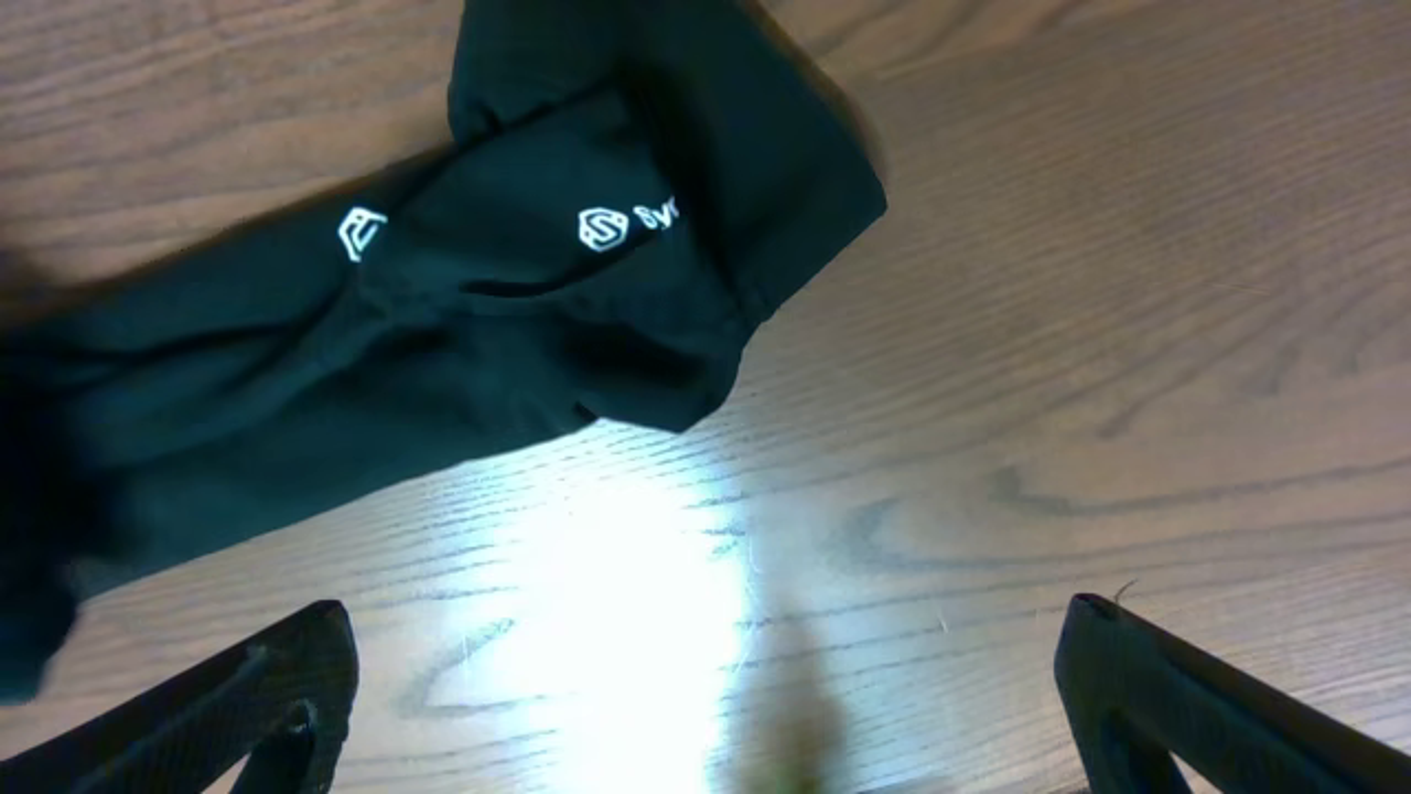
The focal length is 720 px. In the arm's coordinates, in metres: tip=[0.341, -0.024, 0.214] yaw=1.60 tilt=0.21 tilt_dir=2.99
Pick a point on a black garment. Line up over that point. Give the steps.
Black garment: at (287, 376)
Going straight down, the gripper lands at: (682, 367)
Offset right in the image ≈ -0.158 m
Offset up in the image ≈ -0.003 m
Image right, in the arm's axes = (cos(yaw), sin(yaw)) = (cos(1.60), sin(1.60)) = (-0.029, 1.000)
Image up, in the arm's axes = (-sin(yaw), cos(yaw)) = (-1.000, -0.029)
Move = offset right × image right + offset up × image up = -0.158 × (-0.029, 1.000) + (-0.003) × (-1.000, -0.029) = (0.008, -0.158) m
New position = tip + move = (0.341, -0.024) + (0.008, -0.158) = (0.349, -0.182) m
Distance to move = √(0.008² + (-0.158)²) = 0.158 m
Lined up before the move (within 0.02 m)? 0.158 ≥ 0.02, so no
